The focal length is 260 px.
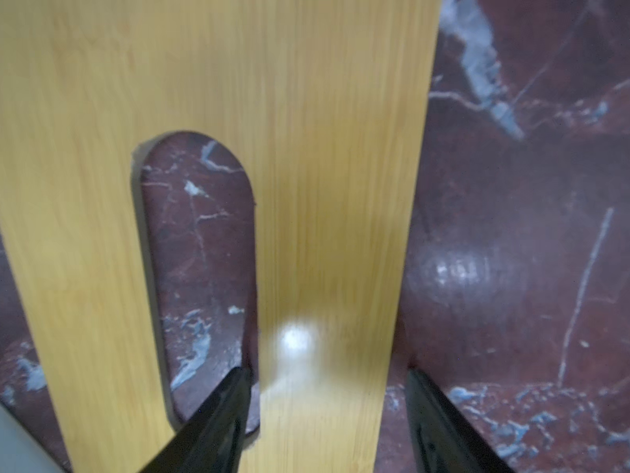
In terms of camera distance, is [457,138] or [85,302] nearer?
[457,138]

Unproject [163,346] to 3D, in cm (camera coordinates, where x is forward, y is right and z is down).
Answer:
(10.1, -5.6, 3.8)

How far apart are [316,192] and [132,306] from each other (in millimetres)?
75

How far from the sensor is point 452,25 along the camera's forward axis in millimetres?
65

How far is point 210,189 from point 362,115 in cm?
4.9

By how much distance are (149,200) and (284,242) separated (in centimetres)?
4.4

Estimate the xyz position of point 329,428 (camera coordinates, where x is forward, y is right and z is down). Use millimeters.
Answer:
(104, 6, 70)

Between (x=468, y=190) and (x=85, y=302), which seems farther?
(x=85, y=302)

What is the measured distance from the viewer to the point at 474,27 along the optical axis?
64 mm

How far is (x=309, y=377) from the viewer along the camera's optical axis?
0.323ft

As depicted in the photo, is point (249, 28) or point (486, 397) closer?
point (249, 28)

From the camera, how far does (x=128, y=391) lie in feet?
0.350

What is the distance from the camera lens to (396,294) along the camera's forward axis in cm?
8.6

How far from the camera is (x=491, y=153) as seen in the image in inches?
2.85

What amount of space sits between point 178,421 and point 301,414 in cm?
5.1

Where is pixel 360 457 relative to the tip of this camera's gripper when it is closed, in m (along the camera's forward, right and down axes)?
(0.012, 0.014, 0.034)

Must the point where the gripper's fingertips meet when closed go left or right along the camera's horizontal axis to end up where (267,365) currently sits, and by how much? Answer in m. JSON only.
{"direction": "left", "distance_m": 0.021}

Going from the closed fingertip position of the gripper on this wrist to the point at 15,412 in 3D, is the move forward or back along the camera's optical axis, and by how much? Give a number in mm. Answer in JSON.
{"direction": "forward", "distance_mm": 22}

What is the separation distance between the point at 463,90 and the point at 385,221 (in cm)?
3.8

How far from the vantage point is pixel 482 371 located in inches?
3.66

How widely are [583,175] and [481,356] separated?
6.1cm

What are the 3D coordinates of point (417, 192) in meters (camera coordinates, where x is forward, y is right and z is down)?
(0.077, 0.030, -0.012)

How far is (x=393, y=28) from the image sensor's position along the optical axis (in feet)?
0.215

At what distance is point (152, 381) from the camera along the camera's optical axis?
0.104m

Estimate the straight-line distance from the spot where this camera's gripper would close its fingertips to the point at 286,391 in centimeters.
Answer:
1.6
